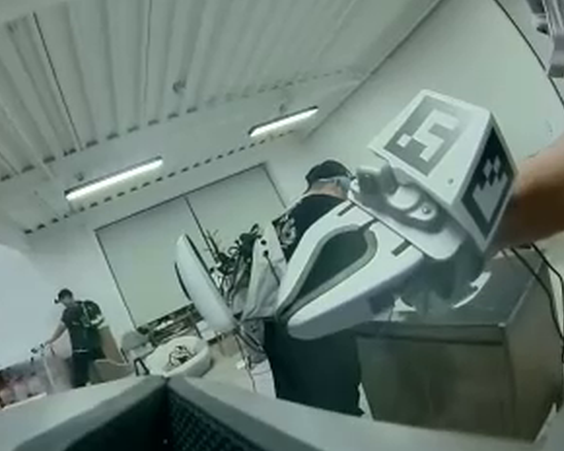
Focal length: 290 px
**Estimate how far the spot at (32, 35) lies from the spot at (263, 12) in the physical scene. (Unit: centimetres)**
approx. 182cm

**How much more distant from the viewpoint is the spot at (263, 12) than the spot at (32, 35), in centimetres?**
approx. 113cm

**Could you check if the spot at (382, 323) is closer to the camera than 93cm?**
no

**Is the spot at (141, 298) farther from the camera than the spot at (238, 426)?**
yes

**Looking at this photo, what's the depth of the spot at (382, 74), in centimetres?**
approx. 444cm

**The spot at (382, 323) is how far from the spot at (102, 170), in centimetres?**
approx. 332cm

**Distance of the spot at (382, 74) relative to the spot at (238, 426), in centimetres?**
approx. 520cm

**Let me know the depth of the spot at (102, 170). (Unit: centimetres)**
approx. 304cm

